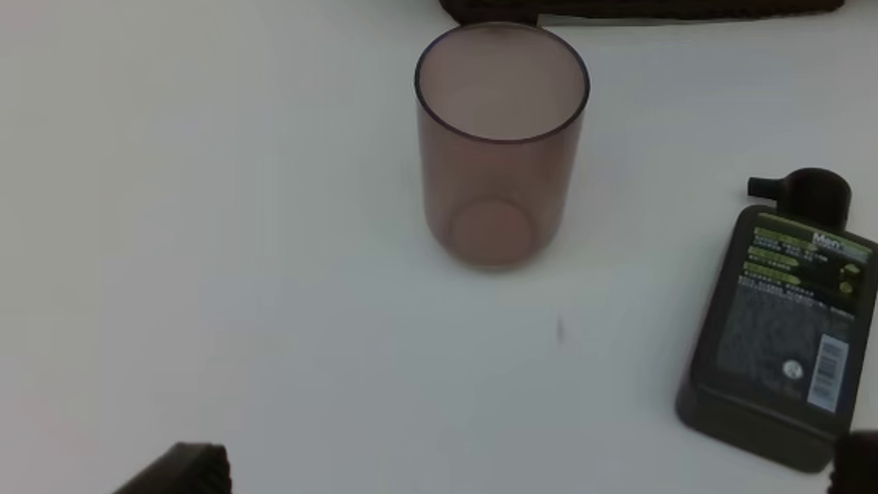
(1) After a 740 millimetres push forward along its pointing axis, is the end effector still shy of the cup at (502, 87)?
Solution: no
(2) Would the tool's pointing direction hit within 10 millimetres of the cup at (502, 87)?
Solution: no
